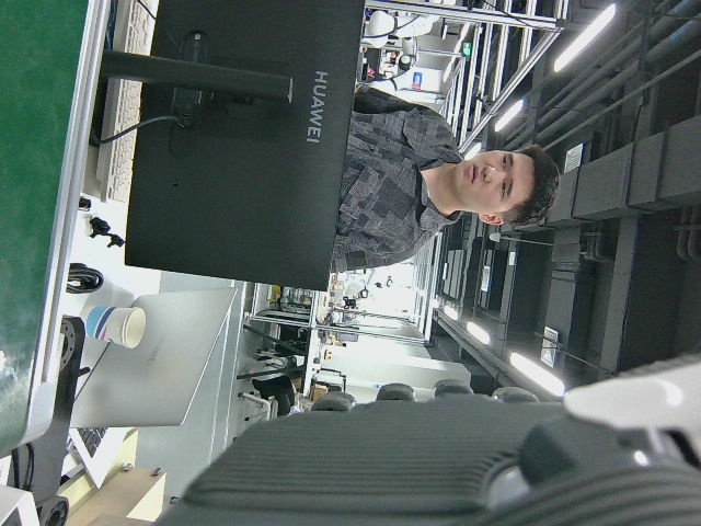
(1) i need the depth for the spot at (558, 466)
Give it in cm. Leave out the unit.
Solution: 7.4
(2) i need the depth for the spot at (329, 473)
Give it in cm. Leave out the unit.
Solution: 8.5
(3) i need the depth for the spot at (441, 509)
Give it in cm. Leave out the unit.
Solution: 7.5
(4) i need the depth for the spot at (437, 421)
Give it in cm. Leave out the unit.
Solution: 9.8
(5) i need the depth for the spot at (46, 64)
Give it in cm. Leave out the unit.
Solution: 28.9
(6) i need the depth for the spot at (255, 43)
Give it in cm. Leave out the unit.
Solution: 76.3
